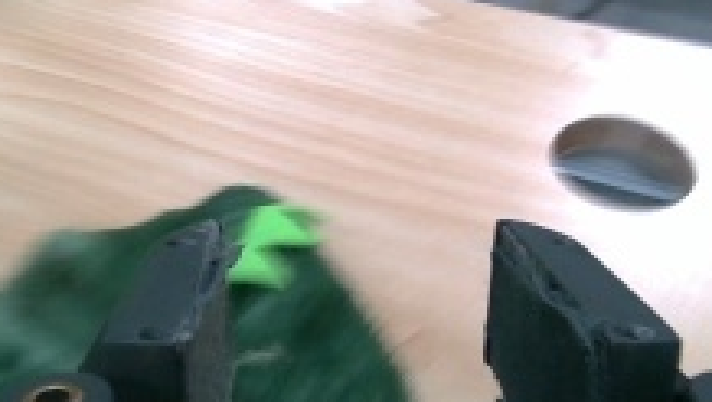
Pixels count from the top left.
Q1. Straight-line distance, pixel (560, 70) to pixel (380, 165) in inches? No need to be exact. Reply in plain English.
A1. The estimated distance from pixel (380, 165) to pixel (560, 70) is 4 inches.

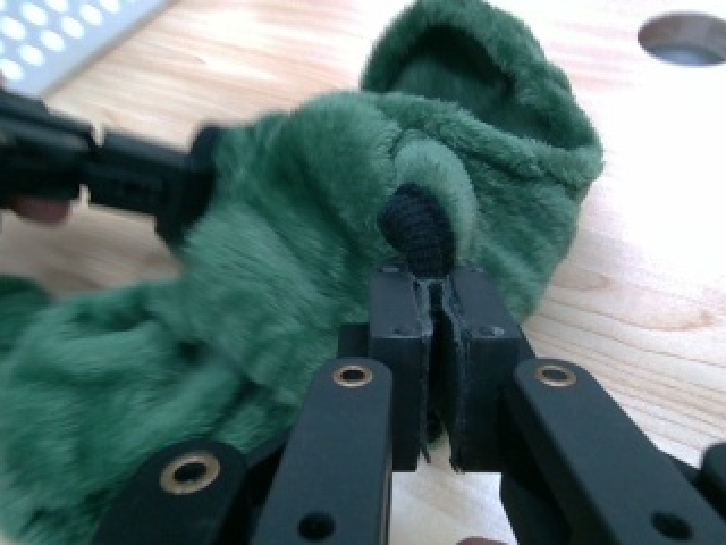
Q2. Straight-line distance, pixel (681, 266) to pixel (166, 423) in inches? No need to be exact. Reply in plain English.
A2. The estimated distance from pixel (166, 423) to pixel (681, 266) is 7 inches.

